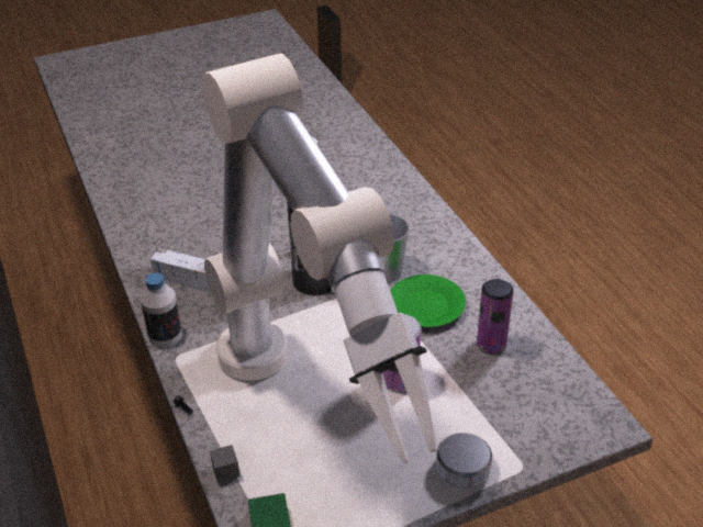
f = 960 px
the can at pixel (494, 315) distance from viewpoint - 1.6 m
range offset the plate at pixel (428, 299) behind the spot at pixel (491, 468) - 0.3 m
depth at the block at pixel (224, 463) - 1.5 m
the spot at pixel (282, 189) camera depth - 1.2 m
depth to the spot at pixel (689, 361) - 2.5 m
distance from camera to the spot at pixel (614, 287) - 2.8 m
